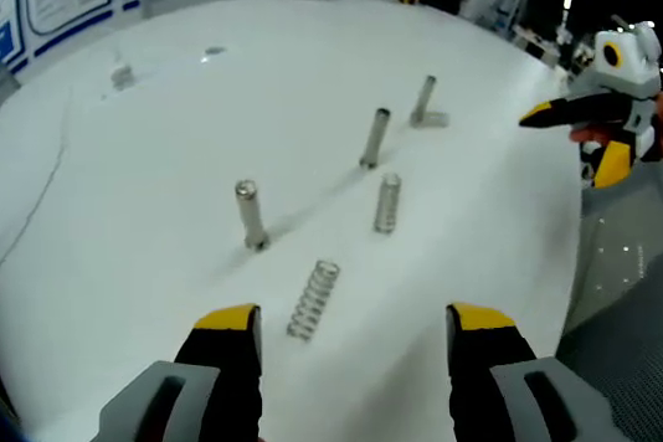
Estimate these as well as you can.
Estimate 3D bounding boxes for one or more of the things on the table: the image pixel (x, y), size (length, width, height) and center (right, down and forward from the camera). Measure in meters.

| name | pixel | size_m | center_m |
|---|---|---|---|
| metal bolt | [256, 239] | [0.014, 0.011, 0.058] | [-0.047, 0.001, 0.154] |

